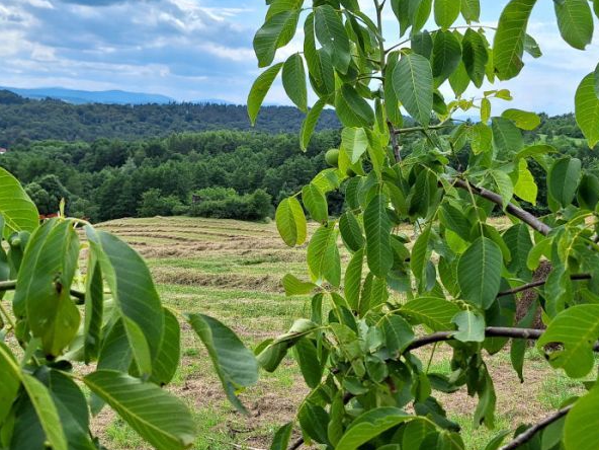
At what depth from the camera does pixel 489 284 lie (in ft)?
5.13

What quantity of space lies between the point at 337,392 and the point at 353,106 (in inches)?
26.6

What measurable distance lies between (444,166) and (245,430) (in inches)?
203

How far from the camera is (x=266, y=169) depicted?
4074 centimetres

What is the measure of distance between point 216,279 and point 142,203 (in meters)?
27.5

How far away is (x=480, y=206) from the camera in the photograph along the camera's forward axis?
1874 millimetres

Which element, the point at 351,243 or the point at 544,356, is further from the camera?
the point at 351,243

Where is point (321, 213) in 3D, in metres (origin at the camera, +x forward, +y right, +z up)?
(2.04, 0.06, 0.03)

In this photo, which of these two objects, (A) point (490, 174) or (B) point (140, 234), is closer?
(A) point (490, 174)

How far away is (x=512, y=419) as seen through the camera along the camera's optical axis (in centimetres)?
661

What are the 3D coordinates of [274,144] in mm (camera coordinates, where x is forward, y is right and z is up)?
(47534, -1647, 5344)

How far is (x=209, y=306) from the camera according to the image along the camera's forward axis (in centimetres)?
1310

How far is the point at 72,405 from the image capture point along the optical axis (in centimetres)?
69

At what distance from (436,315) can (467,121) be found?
0.86m

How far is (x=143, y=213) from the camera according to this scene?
40962mm

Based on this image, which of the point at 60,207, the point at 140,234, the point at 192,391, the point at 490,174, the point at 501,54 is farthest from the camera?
the point at 140,234

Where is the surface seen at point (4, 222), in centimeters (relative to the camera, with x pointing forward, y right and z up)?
(117, -49, 0)

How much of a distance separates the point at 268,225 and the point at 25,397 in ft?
114

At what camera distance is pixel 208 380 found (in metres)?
8.33

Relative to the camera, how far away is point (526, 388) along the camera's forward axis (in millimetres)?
7867

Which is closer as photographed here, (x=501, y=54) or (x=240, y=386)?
(x=240, y=386)

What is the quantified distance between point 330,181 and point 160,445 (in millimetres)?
1432

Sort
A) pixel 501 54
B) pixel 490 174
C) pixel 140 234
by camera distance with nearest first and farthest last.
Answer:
pixel 501 54 < pixel 490 174 < pixel 140 234
